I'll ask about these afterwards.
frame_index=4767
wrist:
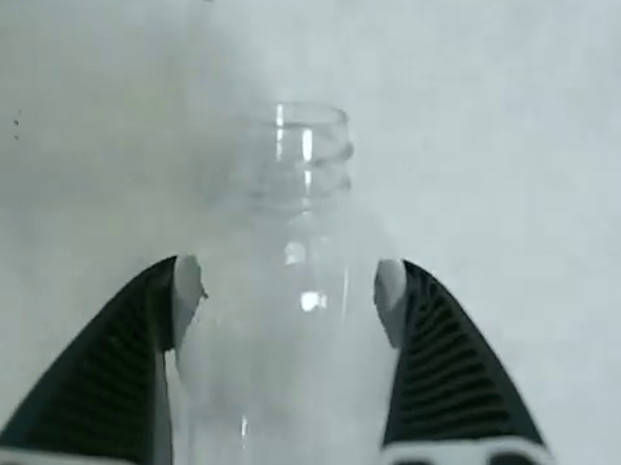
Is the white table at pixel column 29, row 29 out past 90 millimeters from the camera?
yes
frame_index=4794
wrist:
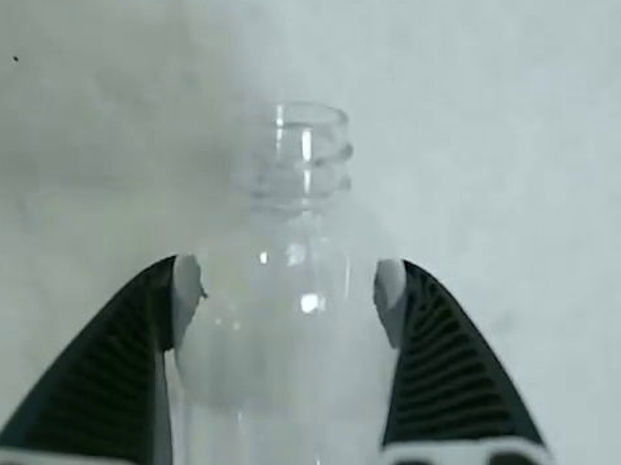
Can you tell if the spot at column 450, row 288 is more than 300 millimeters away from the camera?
no
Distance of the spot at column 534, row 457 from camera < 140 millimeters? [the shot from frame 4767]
yes
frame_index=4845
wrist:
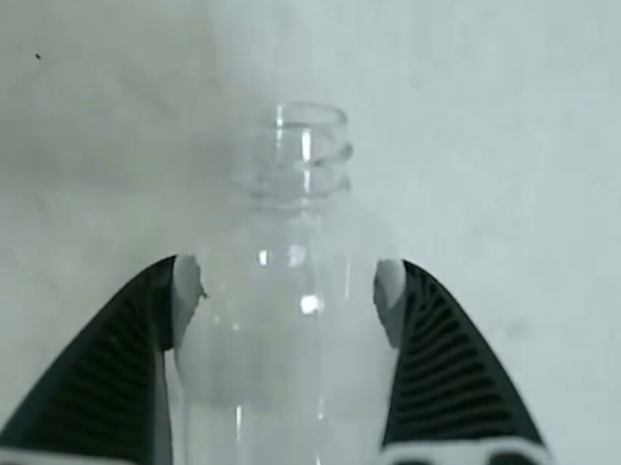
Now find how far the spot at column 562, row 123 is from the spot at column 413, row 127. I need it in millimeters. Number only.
34
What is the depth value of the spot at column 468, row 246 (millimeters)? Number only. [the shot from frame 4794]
152
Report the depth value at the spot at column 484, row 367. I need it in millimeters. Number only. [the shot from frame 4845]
100
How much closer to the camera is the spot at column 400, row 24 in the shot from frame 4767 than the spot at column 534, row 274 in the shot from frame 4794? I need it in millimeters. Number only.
26
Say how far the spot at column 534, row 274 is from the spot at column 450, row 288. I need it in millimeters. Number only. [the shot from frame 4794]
22
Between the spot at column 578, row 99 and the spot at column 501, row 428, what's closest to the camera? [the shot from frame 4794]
spot at column 501, row 428
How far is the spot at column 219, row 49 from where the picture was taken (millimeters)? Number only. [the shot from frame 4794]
131
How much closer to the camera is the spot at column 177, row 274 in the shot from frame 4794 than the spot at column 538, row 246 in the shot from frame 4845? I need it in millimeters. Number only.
22
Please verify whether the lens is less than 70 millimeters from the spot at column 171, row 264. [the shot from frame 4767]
no
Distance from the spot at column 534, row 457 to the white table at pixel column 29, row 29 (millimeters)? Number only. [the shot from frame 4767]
125
